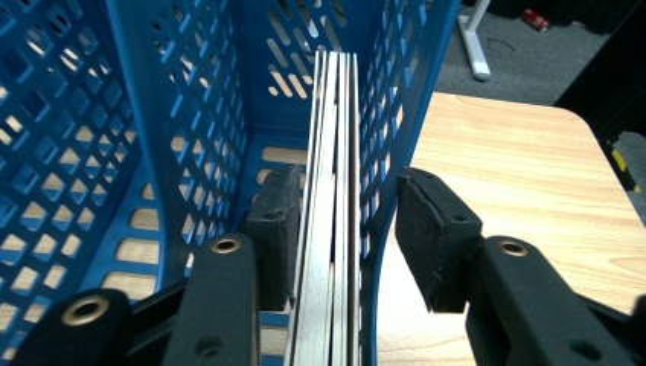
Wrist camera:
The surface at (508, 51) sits 1511 mm from the camera.
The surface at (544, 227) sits 262 mm from the camera.
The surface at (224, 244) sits 74 mm from the camera.
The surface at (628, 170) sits 1269 mm from the camera.
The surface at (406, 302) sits 219 mm from the camera.
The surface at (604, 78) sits 917 mm from the camera.
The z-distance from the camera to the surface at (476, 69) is 1346 mm.
